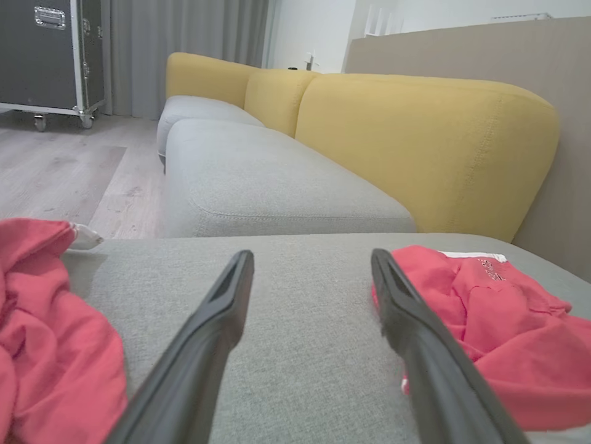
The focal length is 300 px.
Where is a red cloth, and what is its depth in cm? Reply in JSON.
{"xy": [21, 356], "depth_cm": 15.4}
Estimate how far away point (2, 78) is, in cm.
167.3
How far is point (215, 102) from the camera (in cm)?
211.9
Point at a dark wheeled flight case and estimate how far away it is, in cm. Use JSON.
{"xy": [18, 47], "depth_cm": 164.0}
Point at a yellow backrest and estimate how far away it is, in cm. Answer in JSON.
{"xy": [446, 139], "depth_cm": 73.5}
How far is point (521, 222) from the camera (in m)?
0.825
